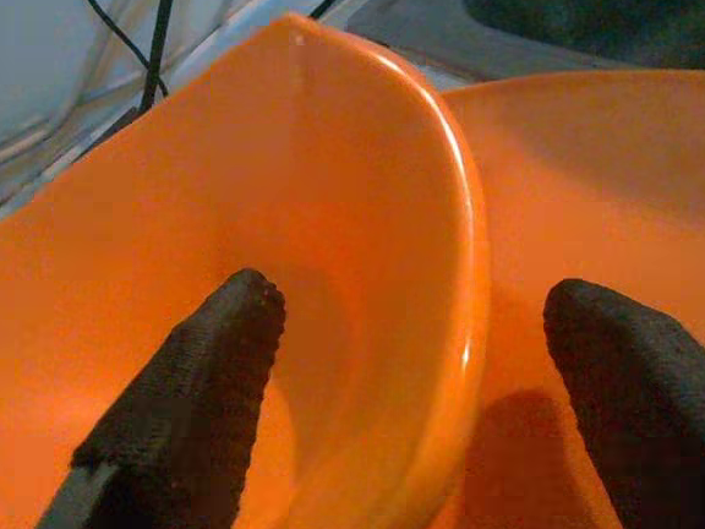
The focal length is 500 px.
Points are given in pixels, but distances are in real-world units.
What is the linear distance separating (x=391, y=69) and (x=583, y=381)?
0.221 ft

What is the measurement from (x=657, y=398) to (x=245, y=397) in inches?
2.38

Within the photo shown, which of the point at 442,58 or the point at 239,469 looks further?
the point at 442,58

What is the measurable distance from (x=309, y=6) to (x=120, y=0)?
0.129 metres

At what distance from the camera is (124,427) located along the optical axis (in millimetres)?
62

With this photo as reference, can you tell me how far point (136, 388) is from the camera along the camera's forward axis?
0.220 ft

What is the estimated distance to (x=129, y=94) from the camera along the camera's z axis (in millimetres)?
355

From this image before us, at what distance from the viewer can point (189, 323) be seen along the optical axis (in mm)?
80

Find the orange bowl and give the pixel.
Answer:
[342,285]

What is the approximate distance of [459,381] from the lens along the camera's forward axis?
0.060m

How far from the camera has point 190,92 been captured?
14.3 centimetres

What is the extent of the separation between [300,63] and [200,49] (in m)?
0.280

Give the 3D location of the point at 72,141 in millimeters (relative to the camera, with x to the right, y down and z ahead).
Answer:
(-200, -88, 359)

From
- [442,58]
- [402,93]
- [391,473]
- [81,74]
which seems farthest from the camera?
[81,74]

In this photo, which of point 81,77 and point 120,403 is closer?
point 120,403

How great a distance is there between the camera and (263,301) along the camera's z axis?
0.092 metres

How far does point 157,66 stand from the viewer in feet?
1.027

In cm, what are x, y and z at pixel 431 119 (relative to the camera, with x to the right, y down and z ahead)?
(1.3, -2.4, 8.3)
